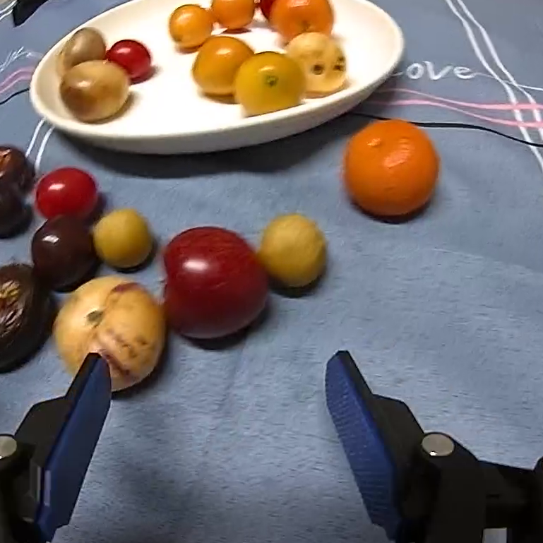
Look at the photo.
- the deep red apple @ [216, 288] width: 3.5cm
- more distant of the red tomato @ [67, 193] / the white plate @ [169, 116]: the white plate
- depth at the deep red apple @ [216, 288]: 14.2cm
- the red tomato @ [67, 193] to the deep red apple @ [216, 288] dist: 9.9cm
